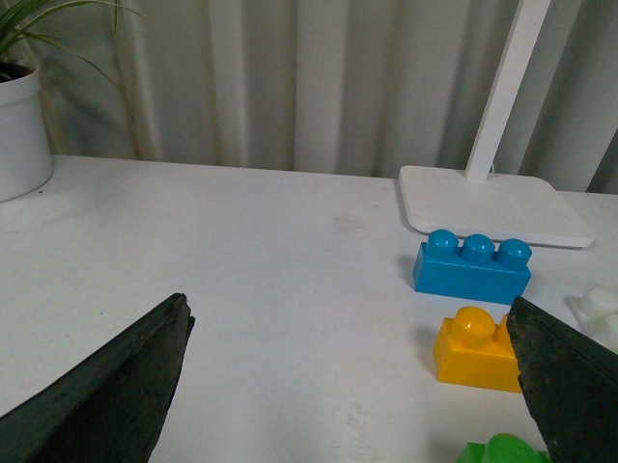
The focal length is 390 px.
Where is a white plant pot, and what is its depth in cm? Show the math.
Location: (26, 168)
Opposite edges: (26, 75), (26, 192)
Size in pixels = 192 - 75 = 117 px
Physical size ≈ 14.0 cm
Depth = focal length · physical size / size in pixels = 390 · 14.0 / 117 = 46.7 cm
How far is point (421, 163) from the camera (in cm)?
61.1
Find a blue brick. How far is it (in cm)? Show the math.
Location: (470, 270)
Opposite edges: (418, 259), (531, 274)
Size in pixels = √((531 - 418)² + (274 - 259)²) = 114 px
Physical size ≈ 9.8 cm
Depth = focal length · physical size / size in pixels = 390 · 9.8 / 114 = 33.5 cm
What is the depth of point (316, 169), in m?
0.627
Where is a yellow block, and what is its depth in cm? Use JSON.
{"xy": [473, 349], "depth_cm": 26.4}
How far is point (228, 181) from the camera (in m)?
0.553
